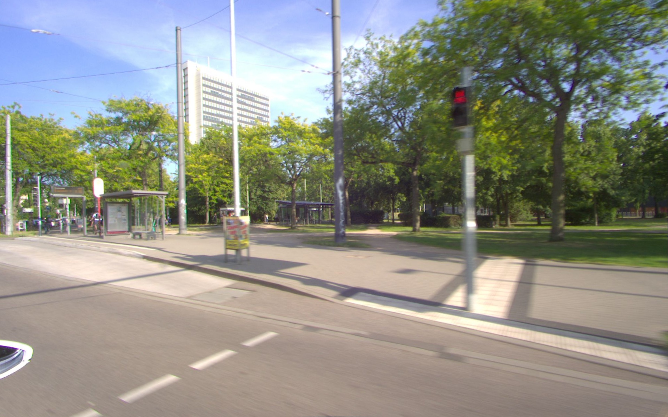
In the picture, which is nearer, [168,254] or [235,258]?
[235,258]

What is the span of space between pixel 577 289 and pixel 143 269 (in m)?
10.3

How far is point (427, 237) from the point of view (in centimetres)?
1816

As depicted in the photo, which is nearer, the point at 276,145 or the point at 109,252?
the point at 109,252

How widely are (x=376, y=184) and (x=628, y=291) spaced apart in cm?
4201

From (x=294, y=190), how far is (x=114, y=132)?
15.6 meters

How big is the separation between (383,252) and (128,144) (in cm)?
2504

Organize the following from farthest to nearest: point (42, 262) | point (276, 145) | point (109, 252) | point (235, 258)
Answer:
point (276, 145)
point (109, 252)
point (42, 262)
point (235, 258)

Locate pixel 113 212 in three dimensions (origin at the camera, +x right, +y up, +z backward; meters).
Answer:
(-12.76, 0.12, -19.73)

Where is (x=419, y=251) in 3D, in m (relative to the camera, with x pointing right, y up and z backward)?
(3.03, -1.25, -12.25)

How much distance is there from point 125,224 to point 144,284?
49.1 feet

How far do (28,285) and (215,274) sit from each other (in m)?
4.14

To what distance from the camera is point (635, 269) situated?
24.4ft

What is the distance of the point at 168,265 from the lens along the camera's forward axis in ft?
33.4

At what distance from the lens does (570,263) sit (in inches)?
335

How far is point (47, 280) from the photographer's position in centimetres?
835

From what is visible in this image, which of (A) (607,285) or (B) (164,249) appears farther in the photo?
(B) (164,249)

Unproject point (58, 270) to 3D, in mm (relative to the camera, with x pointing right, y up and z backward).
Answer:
(-7963, -1536, -9879)

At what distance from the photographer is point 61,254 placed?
44.6 feet

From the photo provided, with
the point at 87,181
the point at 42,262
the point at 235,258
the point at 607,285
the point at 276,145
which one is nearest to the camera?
the point at 607,285

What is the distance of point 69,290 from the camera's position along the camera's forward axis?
23.6 feet

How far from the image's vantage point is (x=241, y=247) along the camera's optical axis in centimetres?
933

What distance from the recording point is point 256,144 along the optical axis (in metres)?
31.7
